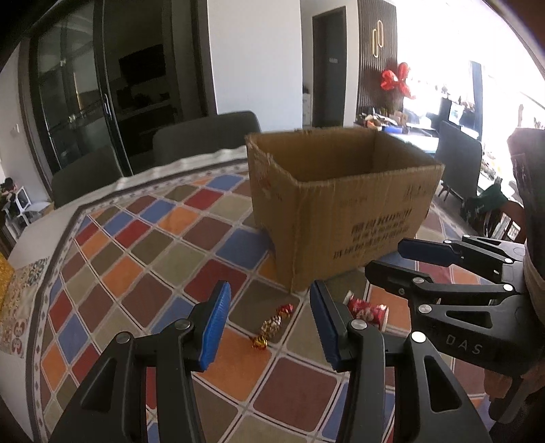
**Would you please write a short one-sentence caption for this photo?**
A robot gripper reaches over a table with a checkered cloth, a cardboard box and small wrapped items.

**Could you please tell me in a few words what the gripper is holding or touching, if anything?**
Nothing at all

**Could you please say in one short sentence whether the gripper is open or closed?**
The gripper is open.

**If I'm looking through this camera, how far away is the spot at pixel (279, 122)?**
Approx. 1.342m.

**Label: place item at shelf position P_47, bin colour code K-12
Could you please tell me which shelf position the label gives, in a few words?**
Shelf position P_47

